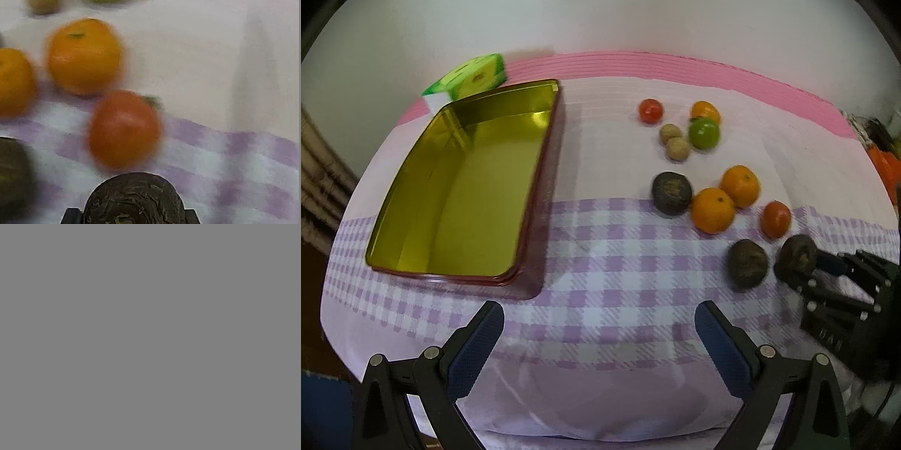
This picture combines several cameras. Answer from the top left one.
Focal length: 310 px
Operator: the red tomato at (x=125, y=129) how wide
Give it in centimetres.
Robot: around 3.1cm
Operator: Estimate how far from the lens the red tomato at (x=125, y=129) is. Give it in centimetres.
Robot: around 12.2cm
